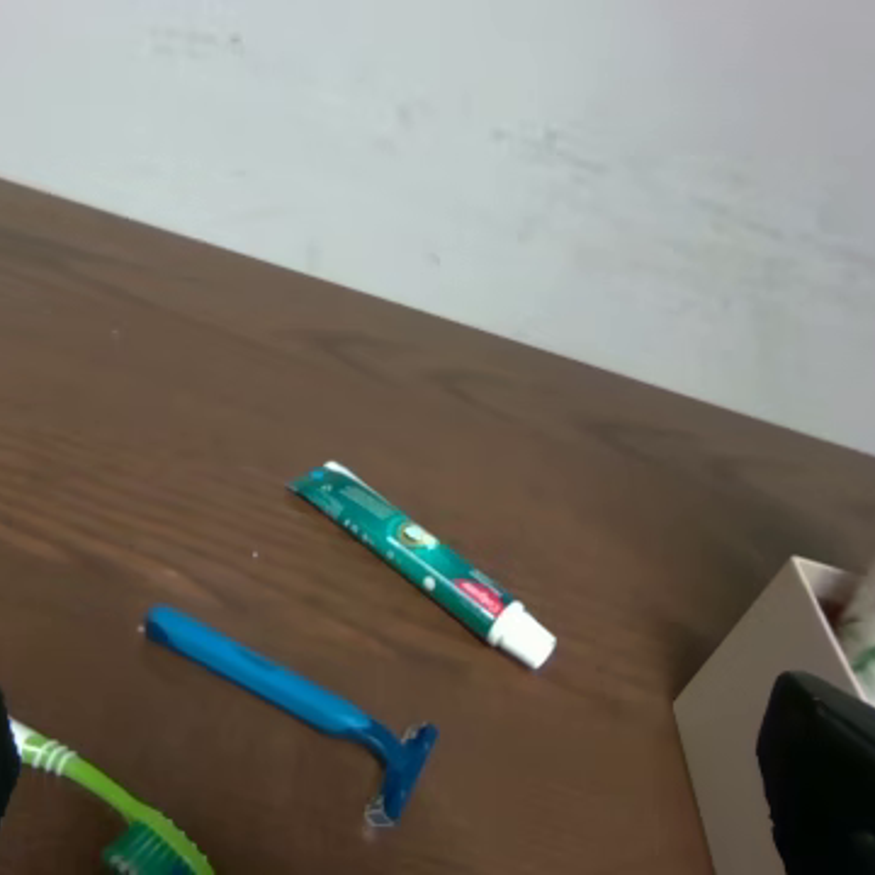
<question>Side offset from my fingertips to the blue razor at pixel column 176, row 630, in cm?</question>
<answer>I'd say 7.1 cm to the left.</answer>
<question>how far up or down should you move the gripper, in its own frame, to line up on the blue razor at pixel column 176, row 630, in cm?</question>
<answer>The gripper should go 12.0 cm down.</answer>
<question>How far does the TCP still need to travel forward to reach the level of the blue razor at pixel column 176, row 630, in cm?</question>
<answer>Roughly 16.1 cm ahead of the tips.</answer>
